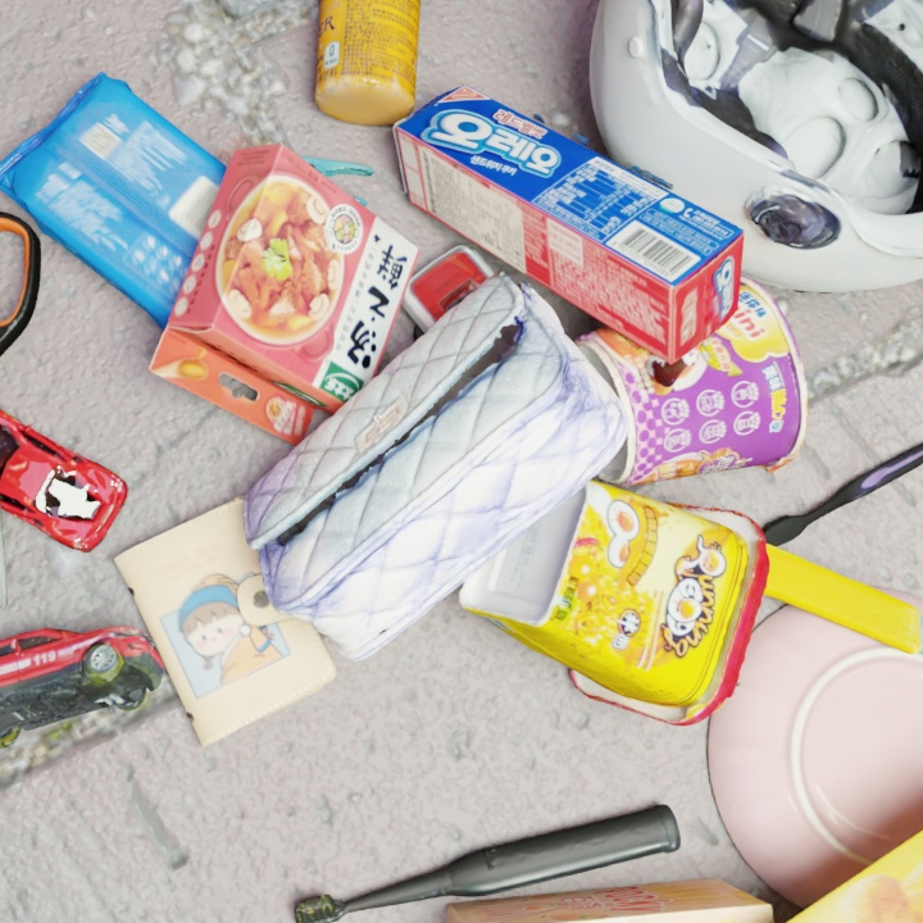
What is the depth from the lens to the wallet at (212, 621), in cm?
64.3
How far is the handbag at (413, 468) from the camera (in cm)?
59.0
